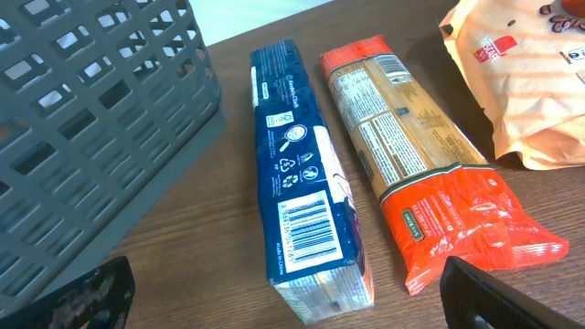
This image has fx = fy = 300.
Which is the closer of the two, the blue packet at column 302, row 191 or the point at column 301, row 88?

The blue packet at column 302, row 191, it seems.

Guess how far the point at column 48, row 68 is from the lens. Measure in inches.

The camera is 7.7 in from the point at column 48, row 68.

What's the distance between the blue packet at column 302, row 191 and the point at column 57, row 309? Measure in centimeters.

About 13.6 cm, straight-line.

